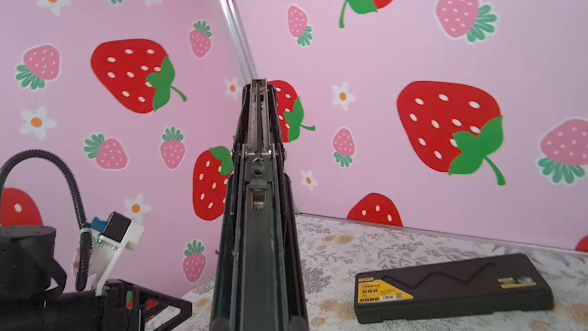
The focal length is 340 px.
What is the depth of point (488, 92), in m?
0.55
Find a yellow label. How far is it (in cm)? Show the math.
Pixel: (375, 290)
Endpoints: (357, 290), (403, 290)
Size in pixels = 403 − 357 = 46 px
True size ≈ 6.7 cm
Depth = focal length × true size ÷ size in pixels = 340 × 6.7 ÷ 46 = 49.5 cm
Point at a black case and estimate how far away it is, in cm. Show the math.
Pixel: (473, 286)
Endpoints: (450, 262), (454, 316)
Size in pixels = √((454 − 450)² + (316 − 262)²) = 54 px
True size ≈ 7.9 cm
Depth = focal length × true size ÷ size in pixels = 340 × 7.9 ÷ 54 = 49.7 cm
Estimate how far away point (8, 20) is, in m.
0.65
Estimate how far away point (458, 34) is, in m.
0.56
